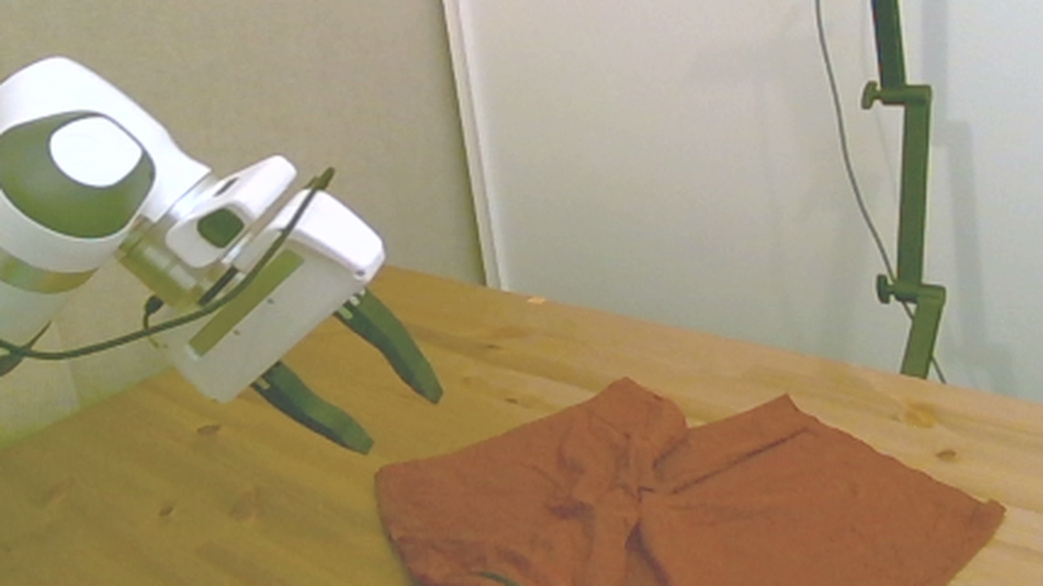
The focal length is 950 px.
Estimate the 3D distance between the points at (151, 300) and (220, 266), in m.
0.090
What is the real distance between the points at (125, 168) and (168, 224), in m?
0.068
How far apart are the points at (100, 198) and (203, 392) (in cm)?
22.7
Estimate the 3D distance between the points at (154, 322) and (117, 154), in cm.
18.6
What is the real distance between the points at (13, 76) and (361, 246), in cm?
24.4
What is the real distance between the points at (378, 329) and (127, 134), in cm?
20.8
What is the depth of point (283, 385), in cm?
70.2
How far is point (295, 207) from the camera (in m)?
0.622
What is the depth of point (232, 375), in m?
0.697
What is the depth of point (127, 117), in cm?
63.3
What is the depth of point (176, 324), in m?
0.685
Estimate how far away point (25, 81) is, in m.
0.603
